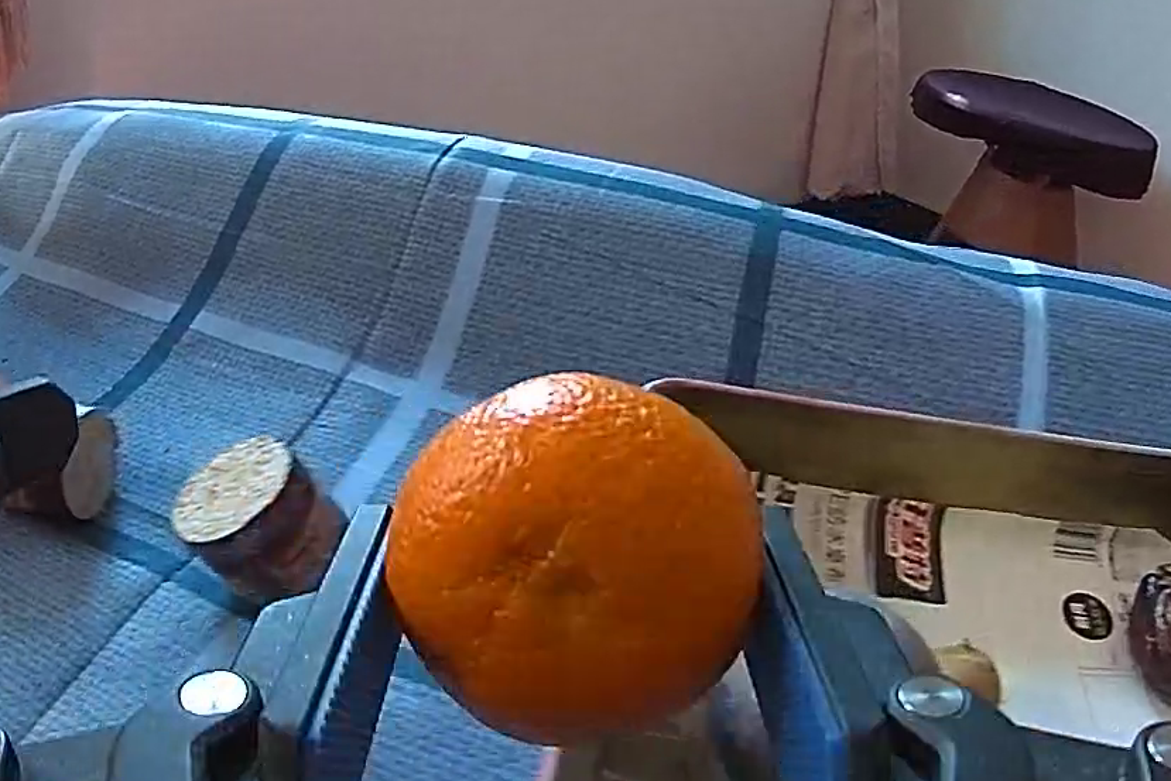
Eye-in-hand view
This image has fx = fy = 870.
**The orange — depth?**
9.1 centimetres

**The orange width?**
4.4 centimetres

